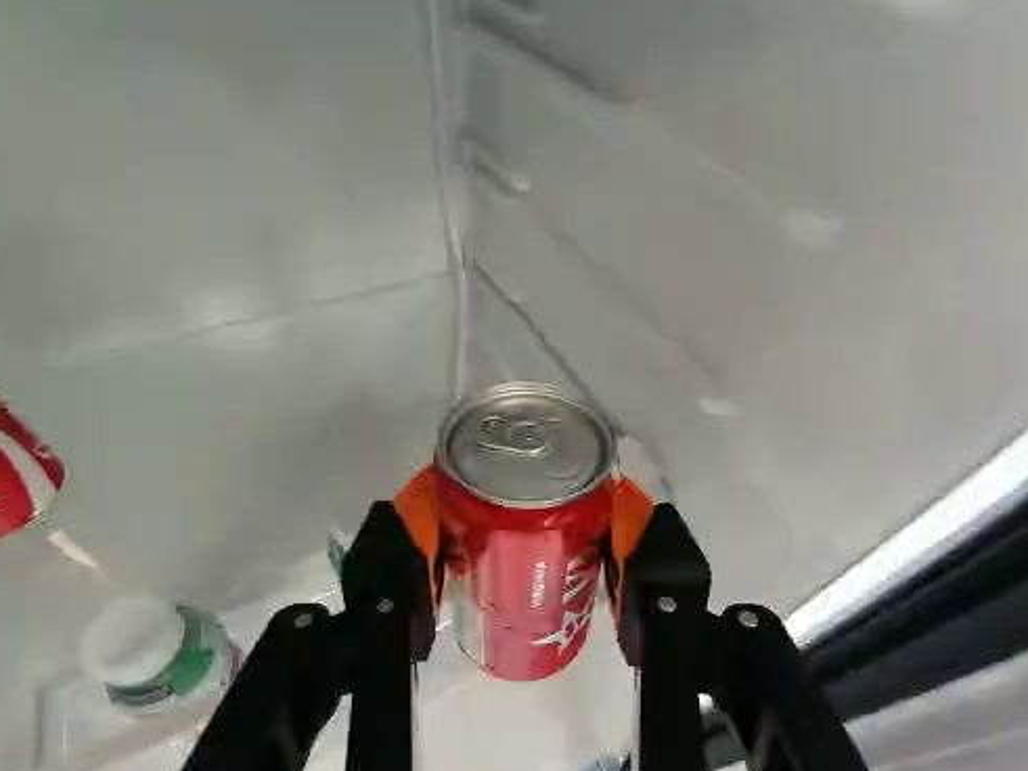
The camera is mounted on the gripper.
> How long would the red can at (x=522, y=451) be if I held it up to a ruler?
10.6 cm
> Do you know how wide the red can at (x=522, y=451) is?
4.5 cm
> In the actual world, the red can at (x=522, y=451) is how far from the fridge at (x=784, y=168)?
12.6 cm
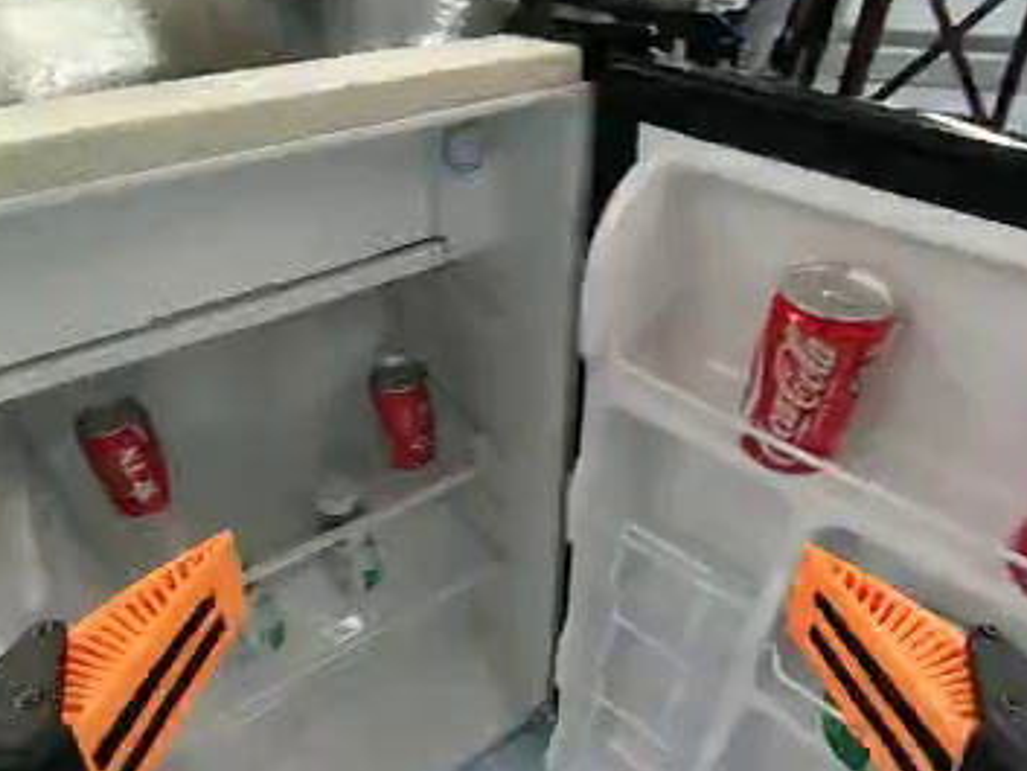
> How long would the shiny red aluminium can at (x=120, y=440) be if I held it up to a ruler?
10.8 cm
